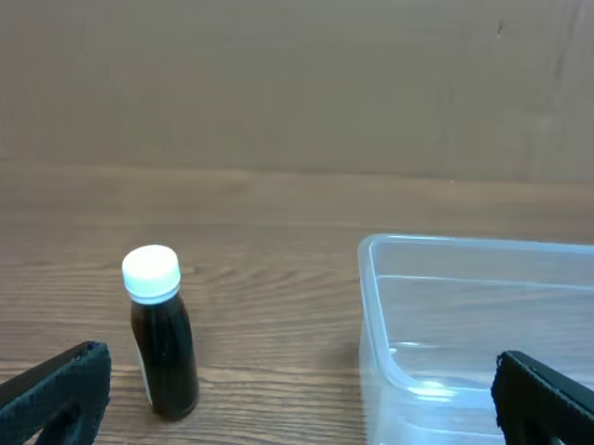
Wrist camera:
Is point x=229, y=291 farther from the camera than the brown cardboard wall at x=300, y=74? No.
How far is the white cap at x=152, y=272 from where the picture was taken? 21.5 cm.
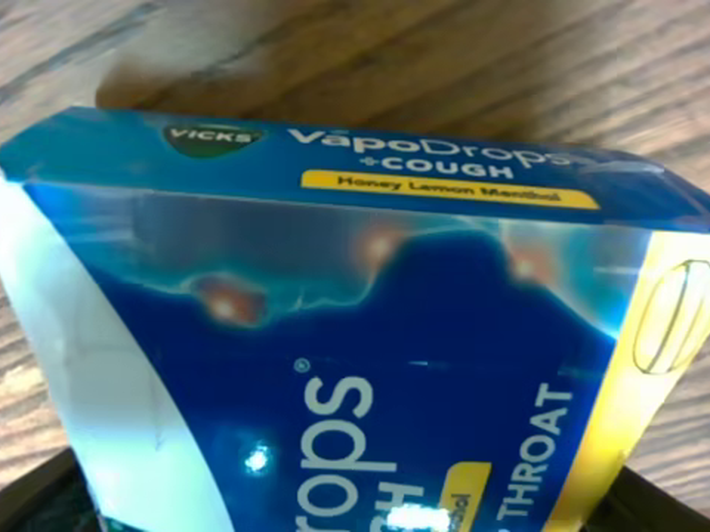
How far is point x=556, y=454 from where the picture was taken? 6.3 cm.
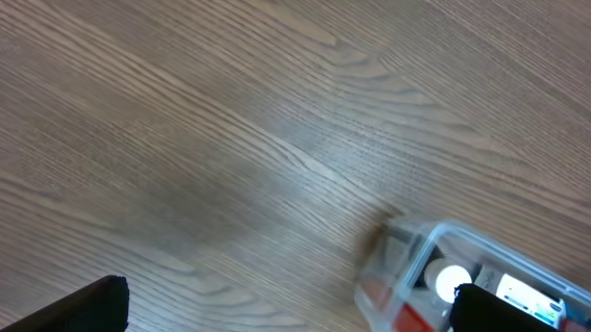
How far is point x=7, y=257 from where the picture was taken? 32.0 cm.
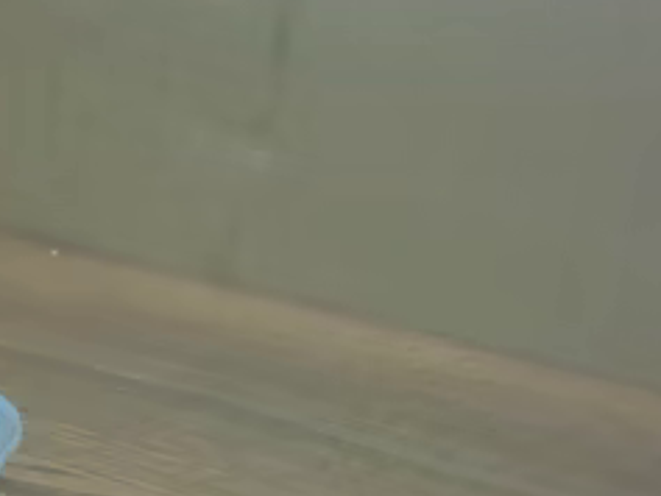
How far is point x=73, y=346 from where the picture was taken? 51.9 cm.
